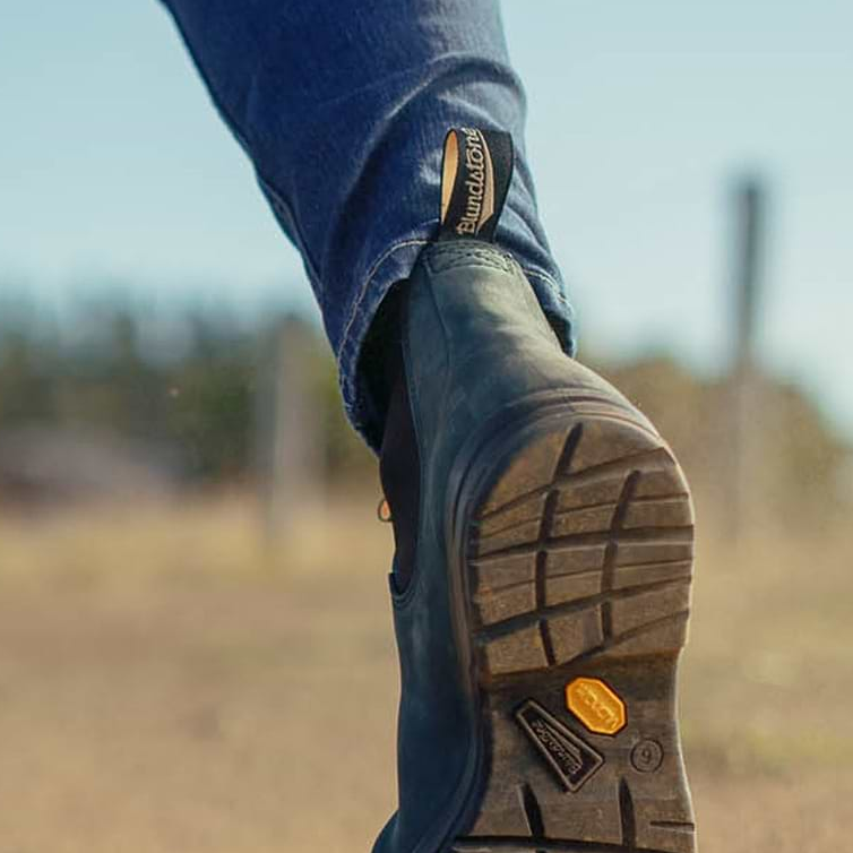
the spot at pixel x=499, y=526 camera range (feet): 4.0
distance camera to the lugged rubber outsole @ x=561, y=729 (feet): 4.0
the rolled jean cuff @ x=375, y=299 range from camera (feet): 4.2
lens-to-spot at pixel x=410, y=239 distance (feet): 4.2
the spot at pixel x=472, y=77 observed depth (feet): 4.3
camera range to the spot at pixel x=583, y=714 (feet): 4.0
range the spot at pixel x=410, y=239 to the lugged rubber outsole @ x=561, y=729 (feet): 0.7
